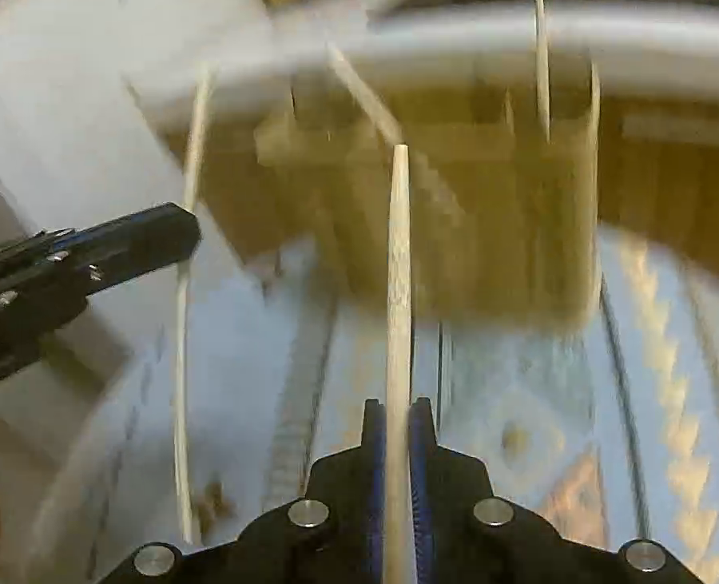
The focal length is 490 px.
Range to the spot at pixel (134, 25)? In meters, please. 0.613 meters
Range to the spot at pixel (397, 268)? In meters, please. 0.139 meters
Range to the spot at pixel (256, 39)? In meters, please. 0.667 meters
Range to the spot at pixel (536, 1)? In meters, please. 0.446 meters
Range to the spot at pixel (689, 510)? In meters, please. 0.198 meters
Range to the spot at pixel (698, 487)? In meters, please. 0.203 meters
